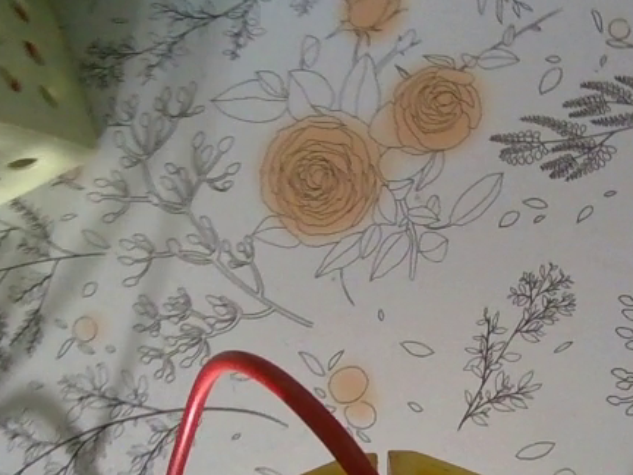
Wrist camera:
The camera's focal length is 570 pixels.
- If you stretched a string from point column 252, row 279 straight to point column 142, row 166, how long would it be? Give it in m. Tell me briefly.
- The distance of point column 252, row 279 from point column 142, row 166 is about 0.054 m.
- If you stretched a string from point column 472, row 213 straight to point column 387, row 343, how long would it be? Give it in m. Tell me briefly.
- The distance of point column 472, row 213 from point column 387, row 343 is about 0.047 m.
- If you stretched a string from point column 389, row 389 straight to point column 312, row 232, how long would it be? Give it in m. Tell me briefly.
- The distance of point column 389, row 389 from point column 312, row 232 is about 0.054 m.
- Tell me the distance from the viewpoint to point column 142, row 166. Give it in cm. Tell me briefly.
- The depth of point column 142, row 166 is 19.9 cm.
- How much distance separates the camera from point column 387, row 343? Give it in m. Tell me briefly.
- The z-distance from the camera to point column 387, row 343 is 0.172 m.
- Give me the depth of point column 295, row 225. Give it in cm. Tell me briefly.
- Point column 295, row 225 appears at a camera distance of 18.3 cm.
